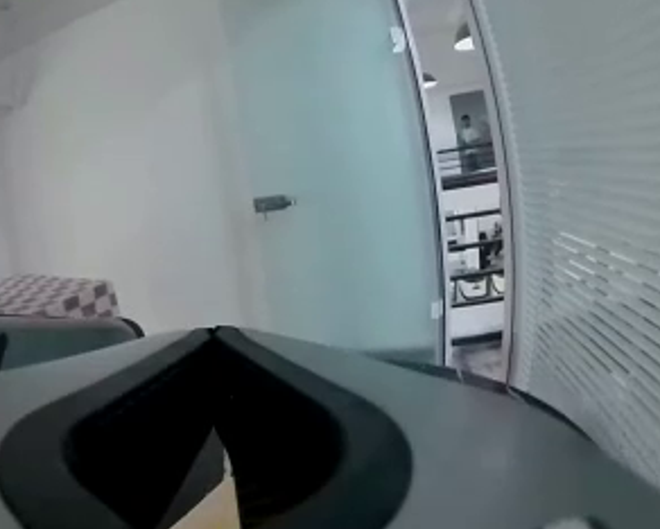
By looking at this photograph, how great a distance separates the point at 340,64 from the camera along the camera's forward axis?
5.144ft

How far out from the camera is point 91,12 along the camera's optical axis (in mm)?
1469

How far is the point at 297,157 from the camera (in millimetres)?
1712

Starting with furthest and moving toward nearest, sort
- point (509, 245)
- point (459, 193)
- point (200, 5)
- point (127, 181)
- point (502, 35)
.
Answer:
point (459, 193) → point (127, 181) → point (200, 5) → point (509, 245) → point (502, 35)

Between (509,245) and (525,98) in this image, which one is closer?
(525,98)

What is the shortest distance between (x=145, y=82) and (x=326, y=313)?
171.7cm

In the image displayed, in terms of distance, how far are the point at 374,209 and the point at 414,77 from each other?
0.691 m

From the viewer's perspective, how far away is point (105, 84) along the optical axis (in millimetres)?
1622

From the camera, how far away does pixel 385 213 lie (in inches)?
70.28

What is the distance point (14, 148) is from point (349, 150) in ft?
8.164

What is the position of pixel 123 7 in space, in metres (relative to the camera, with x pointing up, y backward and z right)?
(1.591, -1.467, -1.245)

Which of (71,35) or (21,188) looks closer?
(71,35)

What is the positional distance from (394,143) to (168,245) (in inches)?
55.07

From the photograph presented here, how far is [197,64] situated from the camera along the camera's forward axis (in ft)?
5.167

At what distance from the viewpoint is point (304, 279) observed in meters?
1.904

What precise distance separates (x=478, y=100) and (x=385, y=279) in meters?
1.771

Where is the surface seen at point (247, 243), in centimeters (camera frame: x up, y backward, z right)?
(10.8, -186.4, -44.6)

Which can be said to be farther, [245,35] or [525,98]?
[245,35]

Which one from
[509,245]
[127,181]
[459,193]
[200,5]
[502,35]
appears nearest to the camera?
[502,35]

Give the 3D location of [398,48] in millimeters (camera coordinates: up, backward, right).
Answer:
(1044, -1541, 406)

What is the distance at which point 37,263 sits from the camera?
2.019m

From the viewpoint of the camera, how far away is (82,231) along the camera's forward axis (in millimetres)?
1923

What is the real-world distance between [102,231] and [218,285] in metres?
0.872
